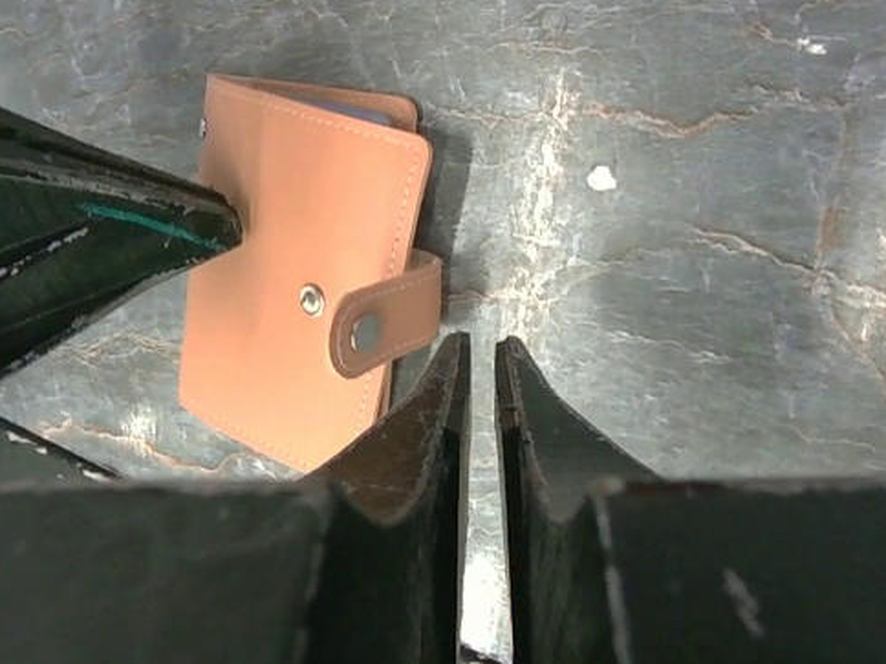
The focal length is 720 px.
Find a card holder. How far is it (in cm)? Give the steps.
Pixel: (301, 319)
Opposite edges: (297, 468), (334, 89)
Size in pixels = sqrt((334 - 297)^2 + (468 - 89)^2) = 381 px
Real size: about 11.4 cm
Depth = focal length * real size / size in pixels = 720 * 11.4 / 381 = 21.5 cm
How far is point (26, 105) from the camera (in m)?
0.264
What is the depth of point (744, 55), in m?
0.163
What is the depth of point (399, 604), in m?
0.052
